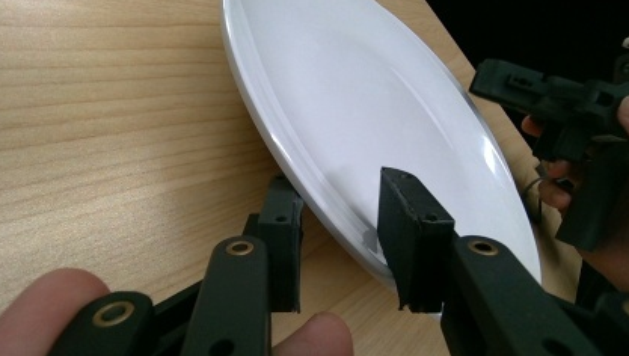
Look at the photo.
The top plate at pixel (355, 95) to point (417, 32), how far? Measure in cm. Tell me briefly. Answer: Approximately 21.6 centimeters.
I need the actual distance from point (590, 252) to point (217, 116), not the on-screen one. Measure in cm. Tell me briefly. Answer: Around 29.2 centimeters, point to point.
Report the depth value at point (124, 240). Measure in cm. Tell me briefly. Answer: Around 9.3 centimeters.
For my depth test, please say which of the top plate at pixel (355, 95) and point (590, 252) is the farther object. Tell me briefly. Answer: Point (590, 252) is the farther one.
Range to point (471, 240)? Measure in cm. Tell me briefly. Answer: It's about 7.1 centimeters away.
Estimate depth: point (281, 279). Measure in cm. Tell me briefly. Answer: The camera is 7.5 centimeters from point (281, 279).
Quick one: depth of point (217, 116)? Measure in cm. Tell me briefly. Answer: It's about 13.4 centimeters away.
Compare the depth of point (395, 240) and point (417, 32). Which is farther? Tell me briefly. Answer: Point (417, 32) lies farther out.
